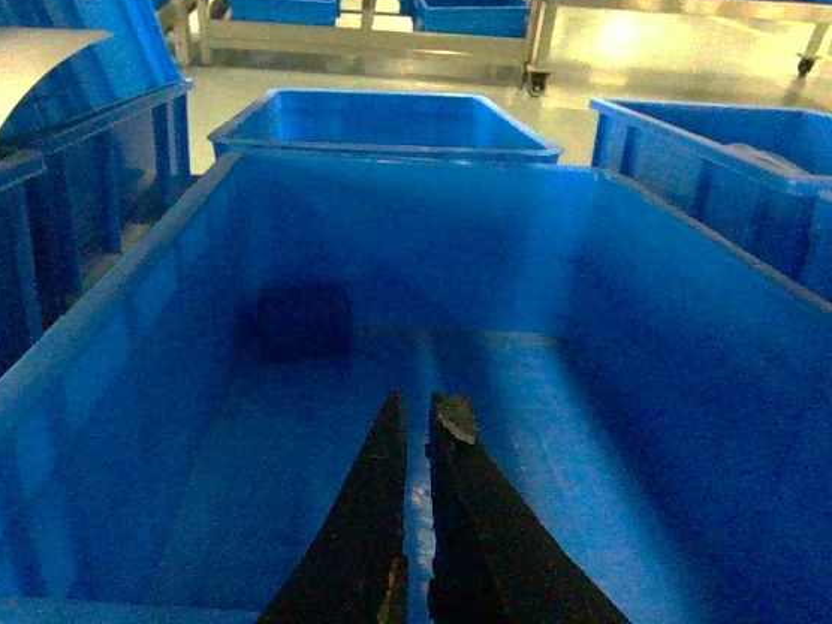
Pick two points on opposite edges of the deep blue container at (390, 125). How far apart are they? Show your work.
Physical size ≈ 32.2 cm
Opposite edges: (228, 122), (527, 128)
Apparent size = √((527 - 228)² + (128 - 122)²) = 299 px
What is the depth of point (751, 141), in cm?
92.4
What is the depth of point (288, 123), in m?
0.921
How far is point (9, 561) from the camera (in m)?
0.168
